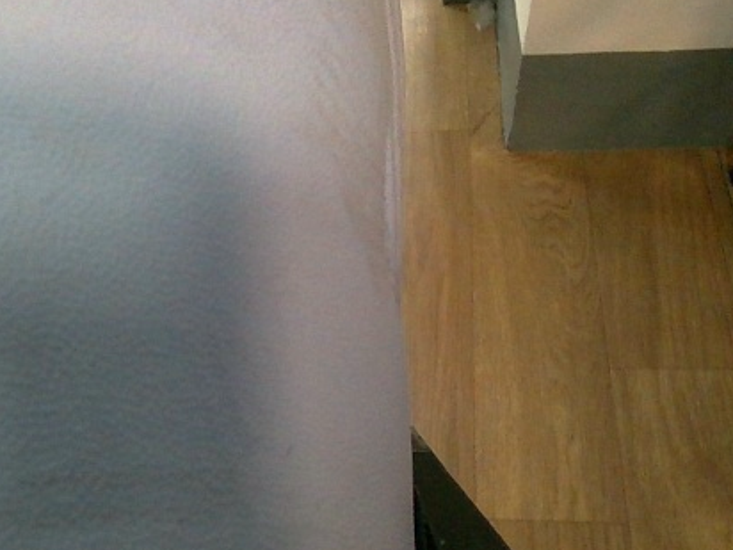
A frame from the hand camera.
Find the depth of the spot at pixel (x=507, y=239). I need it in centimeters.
71.3

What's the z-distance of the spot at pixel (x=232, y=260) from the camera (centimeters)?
6.5

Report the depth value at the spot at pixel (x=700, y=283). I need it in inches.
26.6

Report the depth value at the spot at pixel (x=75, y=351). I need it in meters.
0.058

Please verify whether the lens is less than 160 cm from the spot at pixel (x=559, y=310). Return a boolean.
True

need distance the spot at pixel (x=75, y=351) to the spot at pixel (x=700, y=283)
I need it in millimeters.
700

